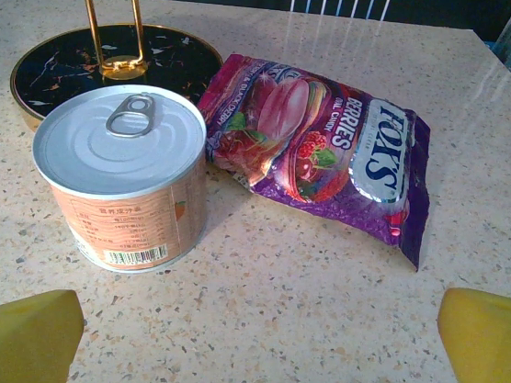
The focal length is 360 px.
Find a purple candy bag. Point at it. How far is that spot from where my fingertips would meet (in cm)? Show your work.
Where the fingertips would meet: at (259, 309), depth ≈ 9.3 cm
Purple candy bag: at (324, 149), depth ≈ 21.0 cm
Ahead = object depth - fingertip depth = 21.0 - 9.3 = 11.7 cm
Right of the fingertips ≈ 4.0 cm
Down from the fingertips ≈ -5.0 cm
Total distance = √(ahead² + right² + down²) = √(11.7² + 4.0² + (-5.0)²) = 13.3 cm
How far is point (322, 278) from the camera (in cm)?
18.9
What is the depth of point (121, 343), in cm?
15.8
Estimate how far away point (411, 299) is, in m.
0.185
